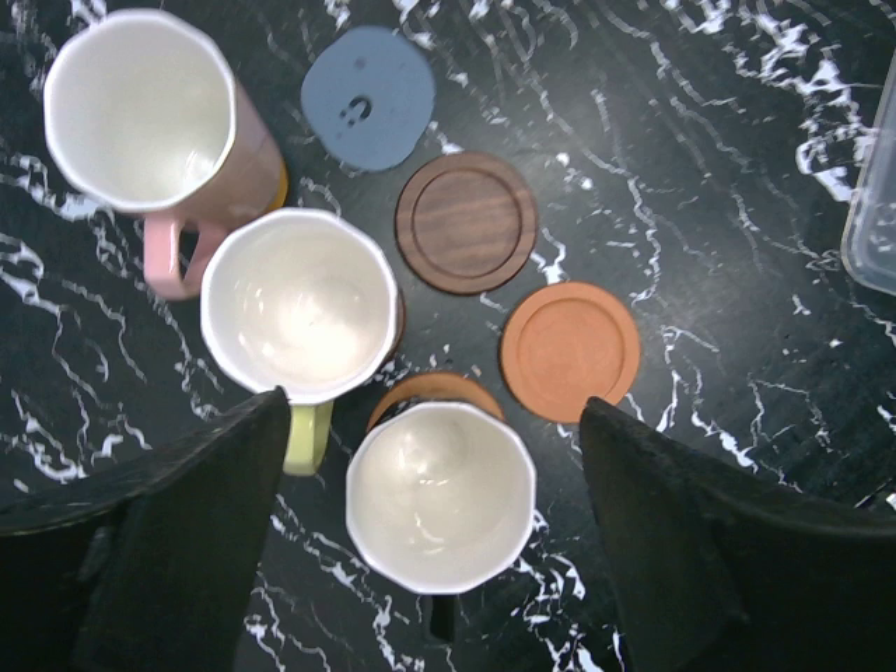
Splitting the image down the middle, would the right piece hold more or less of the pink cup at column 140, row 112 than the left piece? Less
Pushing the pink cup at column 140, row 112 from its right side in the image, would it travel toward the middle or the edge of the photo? The edge
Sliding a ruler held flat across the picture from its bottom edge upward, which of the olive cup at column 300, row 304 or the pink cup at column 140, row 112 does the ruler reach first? The olive cup
